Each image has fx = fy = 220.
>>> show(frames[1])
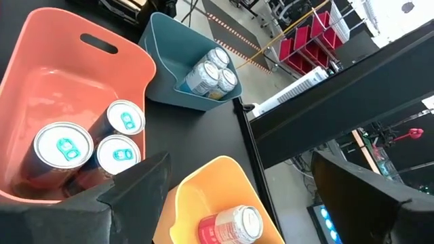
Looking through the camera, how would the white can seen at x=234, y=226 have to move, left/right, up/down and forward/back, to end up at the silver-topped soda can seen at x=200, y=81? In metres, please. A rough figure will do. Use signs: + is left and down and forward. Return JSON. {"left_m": 0.07, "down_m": -0.28, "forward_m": 0.15}
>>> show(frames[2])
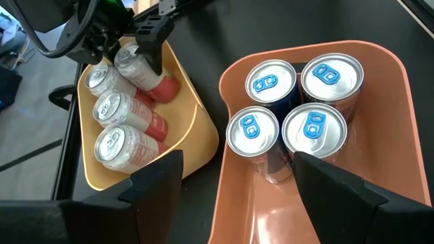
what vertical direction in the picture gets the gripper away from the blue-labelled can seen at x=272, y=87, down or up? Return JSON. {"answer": "down"}
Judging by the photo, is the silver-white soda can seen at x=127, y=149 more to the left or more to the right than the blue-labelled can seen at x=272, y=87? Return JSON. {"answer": "left"}
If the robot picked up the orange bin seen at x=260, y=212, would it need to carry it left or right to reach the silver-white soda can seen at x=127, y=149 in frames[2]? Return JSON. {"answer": "left"}
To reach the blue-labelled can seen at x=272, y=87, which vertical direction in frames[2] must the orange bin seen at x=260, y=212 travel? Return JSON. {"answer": "up"}
